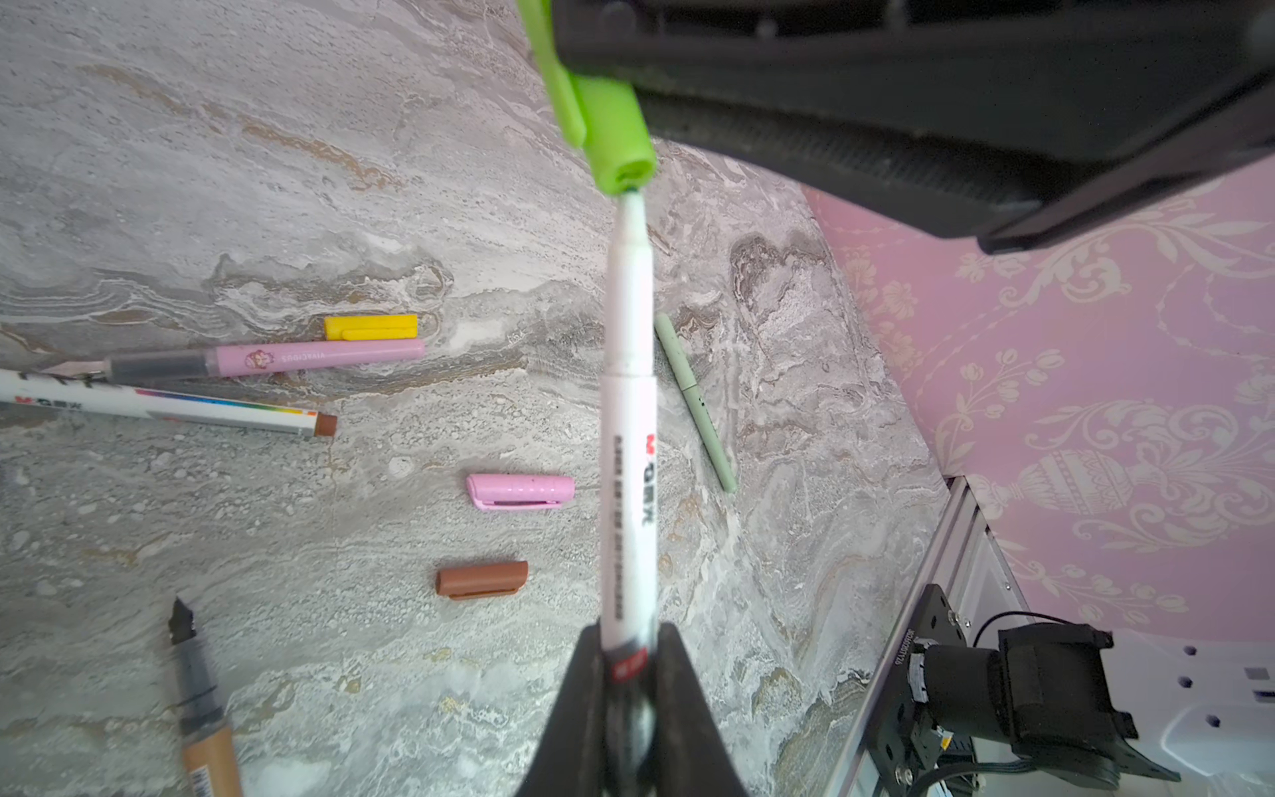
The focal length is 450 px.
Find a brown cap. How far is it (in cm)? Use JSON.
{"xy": [493, 579], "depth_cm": 21.7}
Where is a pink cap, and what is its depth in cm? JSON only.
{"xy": [498, 491], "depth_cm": 23.1}
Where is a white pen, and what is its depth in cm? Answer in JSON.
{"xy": [626, 524], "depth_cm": 7.8}
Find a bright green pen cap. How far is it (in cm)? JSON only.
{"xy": [595, 103], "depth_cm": 7.2}
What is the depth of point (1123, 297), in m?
0.471
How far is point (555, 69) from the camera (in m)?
0.070
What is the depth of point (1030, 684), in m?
0.323
